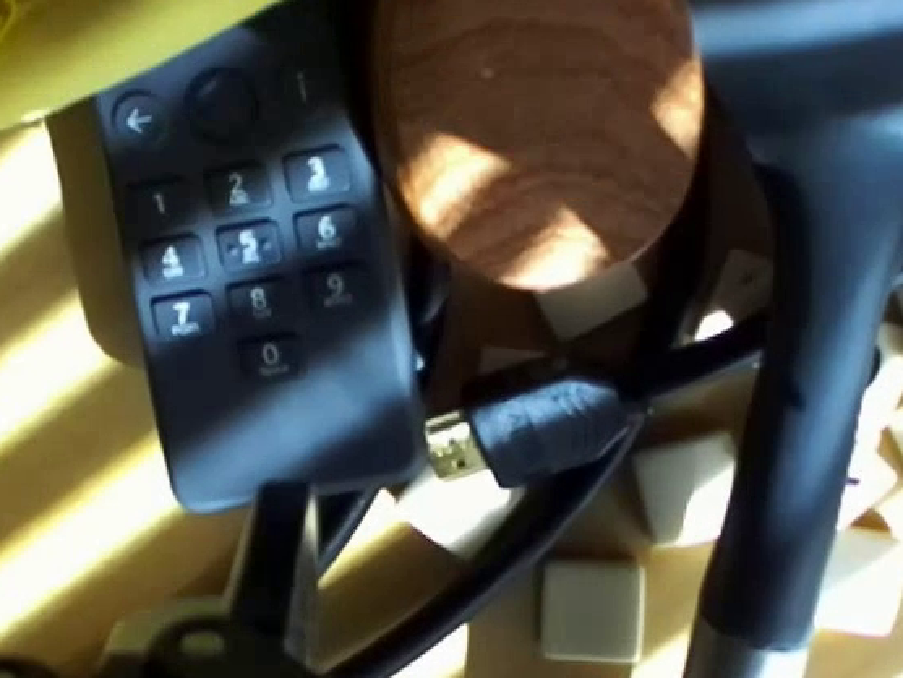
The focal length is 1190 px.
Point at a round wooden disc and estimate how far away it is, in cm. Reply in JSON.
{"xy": [535, 52], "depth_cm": 17.7}
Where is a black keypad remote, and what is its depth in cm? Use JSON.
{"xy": [248, 185], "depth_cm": 18.8}
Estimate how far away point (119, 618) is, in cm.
22.6
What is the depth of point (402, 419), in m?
0.19
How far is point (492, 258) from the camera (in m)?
0.18
